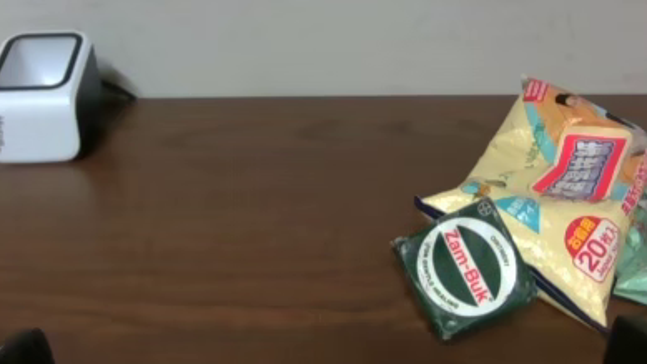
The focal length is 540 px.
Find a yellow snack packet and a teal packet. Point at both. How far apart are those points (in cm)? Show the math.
Yellow snack packet: at (563, 172), depth ≈ 39.7 cm
Teal packet: at (463, 263), depth ≈ 30.9 cm
Gap across the image ≈ 11.1 cm
Depth gap = 39.7 - 30.9 = 8.8 cm
Distance = √(gap across the image² + depth gap²) = √(11.1² + 8.8²) = 14.2 cm
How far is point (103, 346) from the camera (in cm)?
31.0
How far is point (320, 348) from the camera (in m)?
0.31
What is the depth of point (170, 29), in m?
0.56
